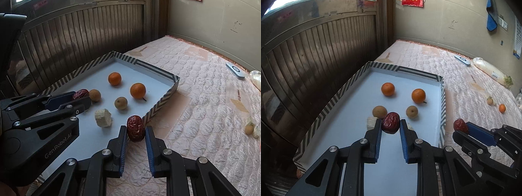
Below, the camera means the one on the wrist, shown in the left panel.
Let me know the length of the red date at 136,128.
1: 0.9 cm 2: 2.9 cm 3: 1.6 cm
Answer: 2
would the red date at 136,128 be more than 0.8 cm across
1: No 2: Yes
Answer: 2
How far is the red date at 136,128 from me, looking through this camera?
1: 24.7 cm 2: 11.6 cm 3: 5.4 cm 4: 2.6 cm
Answer: 2
How far away from the viewer does the mattress at 199,109 sit?
1: 22.4 cm 2: 10.2 cm
Answer: 1
